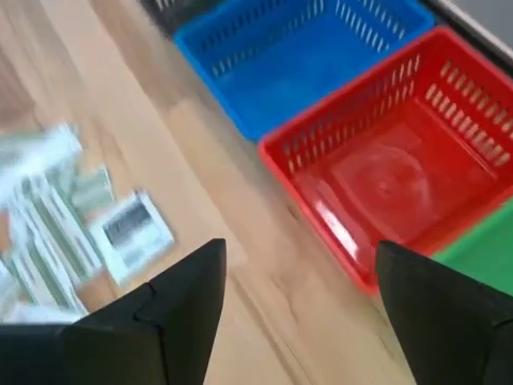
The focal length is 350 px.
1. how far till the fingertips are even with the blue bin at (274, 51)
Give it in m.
0.234 m
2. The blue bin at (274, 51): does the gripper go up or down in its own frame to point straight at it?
up
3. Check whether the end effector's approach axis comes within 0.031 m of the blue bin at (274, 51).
no
